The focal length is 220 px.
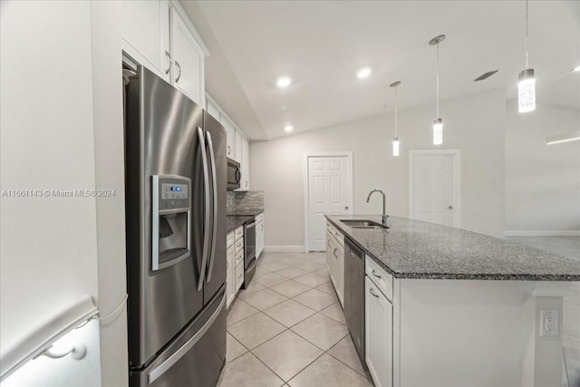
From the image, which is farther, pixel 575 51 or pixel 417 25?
pixel 575 51

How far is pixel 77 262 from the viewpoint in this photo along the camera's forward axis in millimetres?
569

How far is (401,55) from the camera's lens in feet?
8.35

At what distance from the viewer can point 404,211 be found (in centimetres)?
465

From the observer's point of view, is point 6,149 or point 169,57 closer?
point 6,149

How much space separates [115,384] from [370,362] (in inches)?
53.7

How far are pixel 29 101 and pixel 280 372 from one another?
190cm

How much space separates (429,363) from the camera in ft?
3.55

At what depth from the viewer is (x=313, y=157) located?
4777mm

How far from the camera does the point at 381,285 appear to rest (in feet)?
4.00

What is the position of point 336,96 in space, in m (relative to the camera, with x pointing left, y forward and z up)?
(-0.69, 3.31, 1.44)

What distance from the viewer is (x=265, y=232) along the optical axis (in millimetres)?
4855

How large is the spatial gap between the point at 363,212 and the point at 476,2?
11.4 feet

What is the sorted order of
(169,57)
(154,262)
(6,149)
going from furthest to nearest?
(169,57), (154,262), (6,149)

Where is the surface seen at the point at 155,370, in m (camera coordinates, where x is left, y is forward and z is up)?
(0.52, 0.86, -0.68)

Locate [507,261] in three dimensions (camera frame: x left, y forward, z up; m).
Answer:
(-1.10, 1.13, -0.34)

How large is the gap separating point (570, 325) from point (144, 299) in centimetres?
348

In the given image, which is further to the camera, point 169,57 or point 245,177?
point 245,177

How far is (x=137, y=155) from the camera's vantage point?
832 millimetres

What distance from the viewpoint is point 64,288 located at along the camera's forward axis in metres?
0.55

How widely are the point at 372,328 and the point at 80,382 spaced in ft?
4.46

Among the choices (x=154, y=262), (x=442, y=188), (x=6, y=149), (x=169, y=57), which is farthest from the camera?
(x=442, y=188)

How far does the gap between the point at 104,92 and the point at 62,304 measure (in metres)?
0.55
